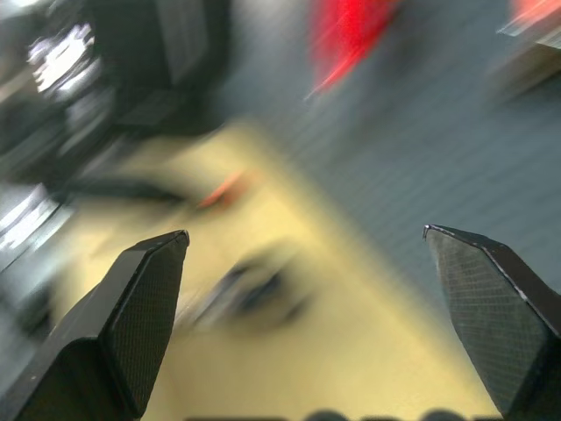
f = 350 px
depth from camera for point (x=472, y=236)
8.9 centimetres
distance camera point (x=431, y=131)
24.1 centimetres
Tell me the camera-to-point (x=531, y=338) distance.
6.3 centimetres
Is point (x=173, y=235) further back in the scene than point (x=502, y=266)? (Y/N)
Y
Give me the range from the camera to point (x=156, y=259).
8.2 centimetres
